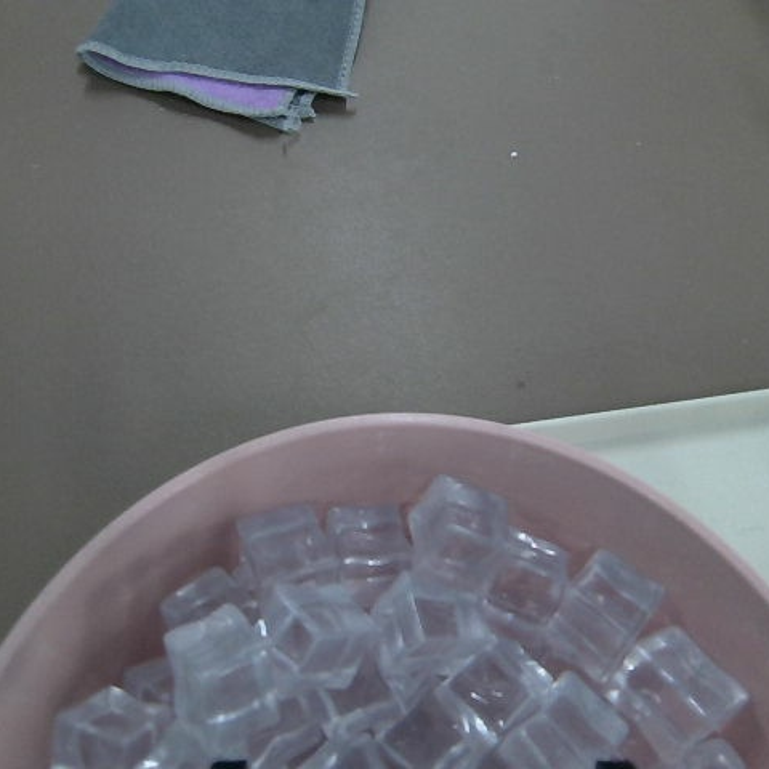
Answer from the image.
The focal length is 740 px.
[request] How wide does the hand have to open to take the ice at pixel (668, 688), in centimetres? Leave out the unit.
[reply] 2.5
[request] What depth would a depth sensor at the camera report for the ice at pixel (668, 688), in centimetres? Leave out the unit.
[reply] 19.0
